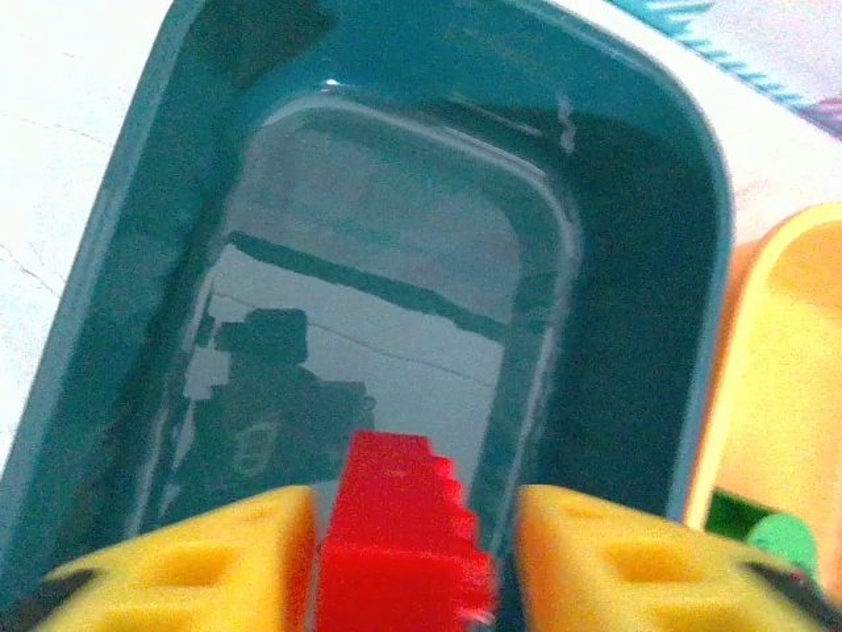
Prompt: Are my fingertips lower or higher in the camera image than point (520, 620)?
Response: higher

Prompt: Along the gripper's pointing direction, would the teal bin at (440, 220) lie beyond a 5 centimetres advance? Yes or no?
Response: yes

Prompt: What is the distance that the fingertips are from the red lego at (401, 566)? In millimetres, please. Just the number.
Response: 23

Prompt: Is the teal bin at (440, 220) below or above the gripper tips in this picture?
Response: above

